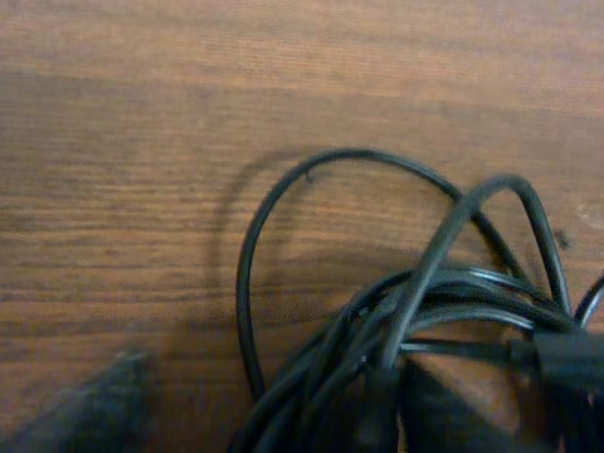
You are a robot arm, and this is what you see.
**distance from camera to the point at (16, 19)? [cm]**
That's 15.8 centimetres.

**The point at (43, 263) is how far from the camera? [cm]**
The point at (43, 263) sits about 11.1 centimetres away.

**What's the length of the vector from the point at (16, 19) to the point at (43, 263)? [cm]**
Roughly 11.4 centimetres.

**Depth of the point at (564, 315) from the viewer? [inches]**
4.6 inches from the camera.

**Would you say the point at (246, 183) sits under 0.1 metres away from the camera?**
No.

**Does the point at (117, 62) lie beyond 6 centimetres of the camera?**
Yes.

